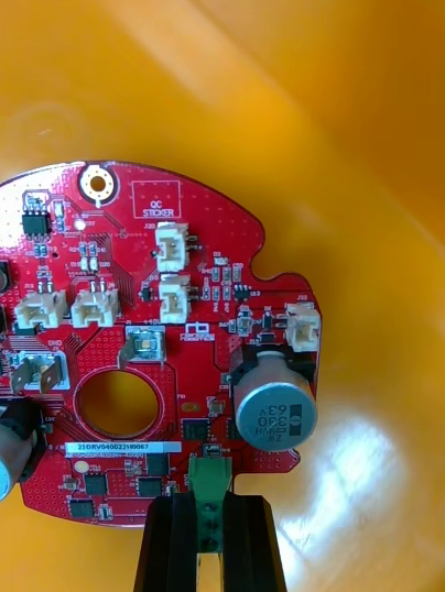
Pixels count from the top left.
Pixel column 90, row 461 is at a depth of 10.4 cm.
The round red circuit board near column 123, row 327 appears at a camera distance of 9.3 cm.
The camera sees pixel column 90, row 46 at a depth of 9.4 cm.
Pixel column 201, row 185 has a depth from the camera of 8.7 cm.
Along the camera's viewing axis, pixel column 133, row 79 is 9.6 cm out.
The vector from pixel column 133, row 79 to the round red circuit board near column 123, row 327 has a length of 5.5 cm.
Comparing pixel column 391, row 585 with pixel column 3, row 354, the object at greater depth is pixel column 391, row 585.
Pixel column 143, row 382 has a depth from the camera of 10.5 cm.
